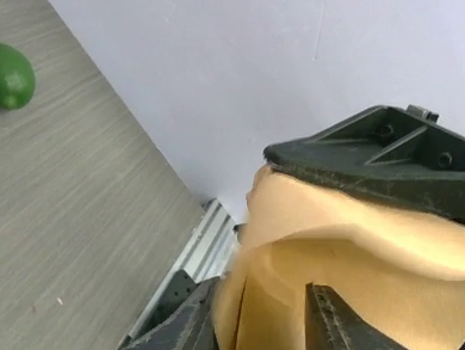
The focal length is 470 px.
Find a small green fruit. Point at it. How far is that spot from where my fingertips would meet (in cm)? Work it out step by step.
Where the fingertips would meet: at (267, 288), depth: about 14.9 cm
Small green fruit: at (4, 74), depth: about 53.7 cm
Ahead = object depth - fingertip depth = 53.7 - 14.9 = 38.8 cm
Right of the fingertips: about -31.4 cm
Down from the fingertips: about -19.9 cm
Total distance = sqrt(ahead^2 + right^2 + down^2) = sqrt(38.8^2 + (-31.4)^2 + (-19.9)^2) = 53.7 cm
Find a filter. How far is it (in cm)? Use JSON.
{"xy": [372, 288], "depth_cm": 14.8}
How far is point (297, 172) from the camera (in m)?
0.156
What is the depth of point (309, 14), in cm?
69.7
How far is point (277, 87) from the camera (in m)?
0.767
